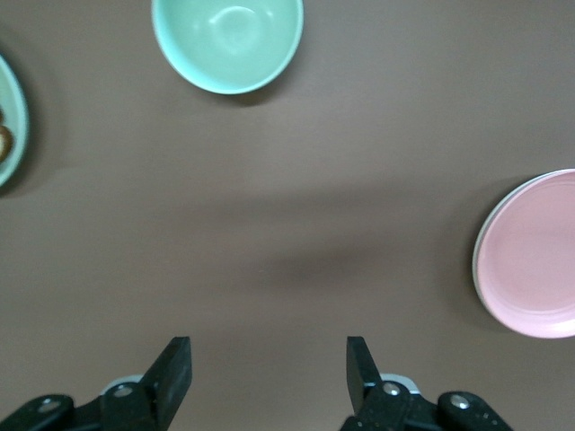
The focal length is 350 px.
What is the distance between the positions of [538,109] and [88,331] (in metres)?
0.59

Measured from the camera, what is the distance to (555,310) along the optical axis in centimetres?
41.3

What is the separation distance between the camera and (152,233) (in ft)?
1.35

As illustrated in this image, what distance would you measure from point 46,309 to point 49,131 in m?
0.22

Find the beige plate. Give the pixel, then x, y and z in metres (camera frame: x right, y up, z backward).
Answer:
(476, 260), at (0.210, -0.047, -0.389)

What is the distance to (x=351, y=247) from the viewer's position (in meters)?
0.41

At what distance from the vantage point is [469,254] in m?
0.41

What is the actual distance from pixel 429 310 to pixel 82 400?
0.47 m

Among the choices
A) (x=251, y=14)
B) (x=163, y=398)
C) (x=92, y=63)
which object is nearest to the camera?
(x=163, y=398)

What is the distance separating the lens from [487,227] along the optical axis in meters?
0.38

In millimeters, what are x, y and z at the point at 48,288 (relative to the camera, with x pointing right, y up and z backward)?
(-304, -87, -432)

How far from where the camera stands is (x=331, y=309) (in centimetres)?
42.9

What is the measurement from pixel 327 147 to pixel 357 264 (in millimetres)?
142

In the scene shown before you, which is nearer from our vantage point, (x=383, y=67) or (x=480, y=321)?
(x=383, y=67)

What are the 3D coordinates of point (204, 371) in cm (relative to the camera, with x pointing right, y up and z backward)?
(-11.2, -19.8, -45.2)

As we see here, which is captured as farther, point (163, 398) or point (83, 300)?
point (83, 300)

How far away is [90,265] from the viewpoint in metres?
0.42

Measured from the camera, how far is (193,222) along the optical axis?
408mm
